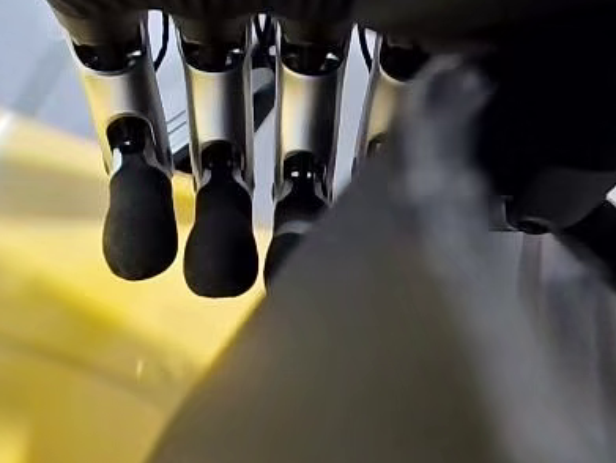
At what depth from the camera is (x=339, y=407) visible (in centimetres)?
9.3

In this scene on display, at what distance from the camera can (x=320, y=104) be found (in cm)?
11.3

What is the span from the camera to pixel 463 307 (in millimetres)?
95

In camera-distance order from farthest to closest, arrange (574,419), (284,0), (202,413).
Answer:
(202,413), (574,419), (284,0)

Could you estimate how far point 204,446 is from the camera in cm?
10.9

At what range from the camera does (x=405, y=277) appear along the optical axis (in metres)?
0.099

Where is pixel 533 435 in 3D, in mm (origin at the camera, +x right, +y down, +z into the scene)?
(38, 35, 86)

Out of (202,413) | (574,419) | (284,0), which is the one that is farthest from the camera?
(202,413)

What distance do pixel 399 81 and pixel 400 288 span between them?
0.039m

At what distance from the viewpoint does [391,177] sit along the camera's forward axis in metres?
0.105

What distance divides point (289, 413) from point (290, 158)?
0.200ft

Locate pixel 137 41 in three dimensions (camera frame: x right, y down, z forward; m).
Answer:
(-0.035, -0.038, 0.103)

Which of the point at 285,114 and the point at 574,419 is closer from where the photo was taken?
the point at 574,419

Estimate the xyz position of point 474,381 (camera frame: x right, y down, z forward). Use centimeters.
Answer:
(2.9, 2.7, 8.9)

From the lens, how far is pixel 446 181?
0.100 meters

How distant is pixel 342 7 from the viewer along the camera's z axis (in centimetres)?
6.6

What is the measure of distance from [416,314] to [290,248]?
0.114ft

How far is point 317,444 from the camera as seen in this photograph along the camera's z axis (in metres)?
0.091

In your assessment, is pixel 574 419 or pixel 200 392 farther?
pixel 200 392

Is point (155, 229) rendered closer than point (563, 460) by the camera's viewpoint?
No
